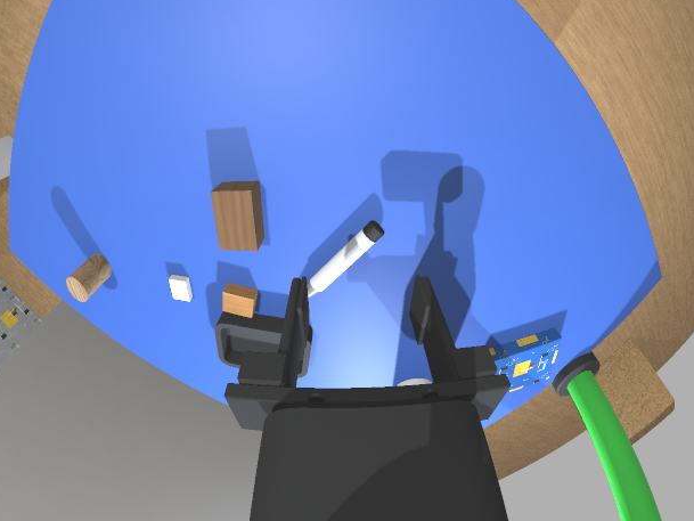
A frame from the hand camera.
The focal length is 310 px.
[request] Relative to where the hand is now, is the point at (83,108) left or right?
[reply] Going by the photo, left.
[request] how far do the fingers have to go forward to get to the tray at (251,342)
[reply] 0.120 meters from the fingertips.
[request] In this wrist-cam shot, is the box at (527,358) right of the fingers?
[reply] yes
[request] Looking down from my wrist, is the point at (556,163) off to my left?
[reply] no
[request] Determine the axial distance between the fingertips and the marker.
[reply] The marker is 0.108 meters ahead.
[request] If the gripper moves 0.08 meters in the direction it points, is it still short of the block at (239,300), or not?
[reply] yes
